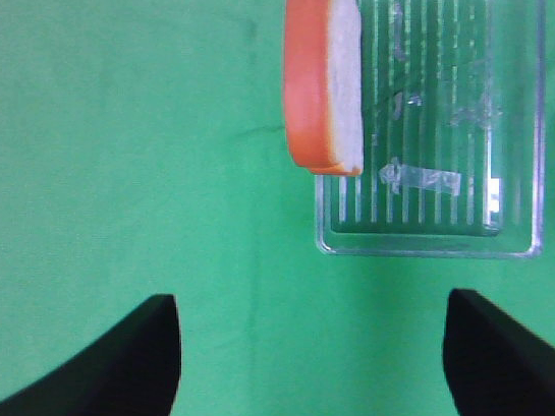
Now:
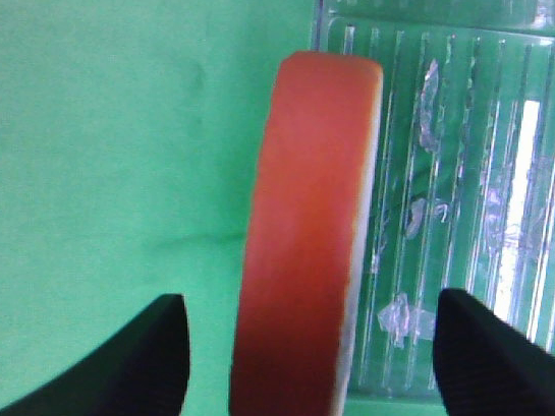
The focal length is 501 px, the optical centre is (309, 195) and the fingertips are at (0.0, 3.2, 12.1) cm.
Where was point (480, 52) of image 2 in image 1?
out of view
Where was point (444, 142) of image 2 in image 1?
[411, 56]
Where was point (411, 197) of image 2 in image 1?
[394, 93]
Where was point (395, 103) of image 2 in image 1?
[377, 32]
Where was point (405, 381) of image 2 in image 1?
[403, 215]
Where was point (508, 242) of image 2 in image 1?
[462, 118]
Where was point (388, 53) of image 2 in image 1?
[369, 1]
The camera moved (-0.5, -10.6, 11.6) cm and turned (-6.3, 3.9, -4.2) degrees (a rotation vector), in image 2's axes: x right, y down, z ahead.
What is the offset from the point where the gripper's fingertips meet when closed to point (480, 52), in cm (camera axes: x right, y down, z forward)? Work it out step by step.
In image 1: out of view, so can't triangulate
Depth by eye ≈ 21.7 cm
Right of the camera = (x − centre x) × depth ÷ focal length = (480 − 309) × 21.7 ÷ 501 = 7.4 cm
Down from the camera = (y − centre y) × depth ÷ focal length = (52 − 195) × 21.7 ÷ 501 = -6.2 cm
From the fingertips = (right, down, depth) − fingertips = (7.4, -6.2, 21.7) − (0.0, 3.2, 12.1) = (7.4, -9.4, 9.6) cm
Between the fingers? no
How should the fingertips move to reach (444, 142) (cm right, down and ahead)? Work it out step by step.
In image 1: (411, 56)
Lens distortion: small
Without the rotation = (411, 56) rotated by (6.3, -3.9, 4.2) degrees = (391, 4)
Shift in y = 4 − 142 = -138 px
Pixels from centre = 4 − 195 = -191 px
Depth = (focal length × move down − pixels from centre × move ahead) ÷ shift = (501 × (-10.6) − (-191) × 11.6) ÷ (-138) = (-5310.6 − (-2215.6)) ÷ (-138) = -3095 ÷ (-138) = 22.4 cm
Right of the camera = (x − centre x) × depth ÷ focal length = (444 − 309) × 22.4 ÷ 501 = 6.0 cm
Down from the camera = (y − centre y) × depth ÷ focal length = (142 − 195) × 22.4 ÷ 501 = -2.4 cm
From the fingertips = (right, down, depth) − fingertips = (6.0, -2.4, 22.4) − (0.0, 3.2, 12.1) = (6.0, -5.6, 10.3) cm
Between the fingers? no
